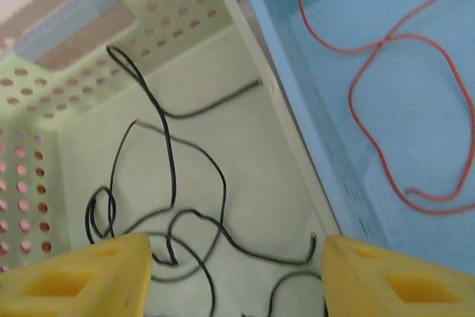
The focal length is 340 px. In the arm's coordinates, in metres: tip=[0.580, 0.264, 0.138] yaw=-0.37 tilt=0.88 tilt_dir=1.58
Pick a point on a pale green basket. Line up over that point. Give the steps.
Pale green basket: pixel (8, 146)
Where the gripper would land: (316, 249)
Error right in the picture ≈ -0.218 m
Error up in the picture ≈ 0.072 m
Picture right, in the arm's axes = (cos(yaw), sin(yaw)) = (cos(-0.37), sin(-0.37)) = (0.932, -0.362)
Picture up, in the arm's axes = (-sin(yaw), cos(yaw)) = (0.362, 0.932)
Move = error right × picture right + error up × picture up = -0.218 × (0.932, -0.362) + 0.072 × (0.362, 0.932) = (-0.177, 0.146) m
Target = tip + move = (0.580, 0.264) + (-0.177, 0.146) = (0.403, 0.410) m
Distance to move = √((-0.177)² + 0.146²) = 0.229 m
Already lined up (within 0.02 m)? 0.229 ≥ 0.02, so no
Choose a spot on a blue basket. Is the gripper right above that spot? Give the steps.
Blue basket: pixel (443, 208)
Where the gripper would land: (316, 249)
Error right in the picture ≈ 0.064 m
Error up in the picture ≈ 0.020 m
Picture right, in the arm's axes = (cos(yaw), sin(yaw)) = (cos(-0.37), sin(-0.37)) = (0.932, -0.362)
Picture up, in the arm's axes = (-sin(yaw), cos(yaw)) = (0.362, 0.932)
Move = error right × picture right + error up × picture up = 0.064 × (0.932, -0.362) + 0.020 × (0.362, 0.932) = (0.067, -0.005) m
Target = tip + move = (0.580, 0.264) + (0.067, -0.005) = (0.647, 0.259) m
Distance to move = √(0.067² + (-0.005)²) = 0.067 m
Lined up (within 0.02 m)? 0.067 ≥ 0.02, so no
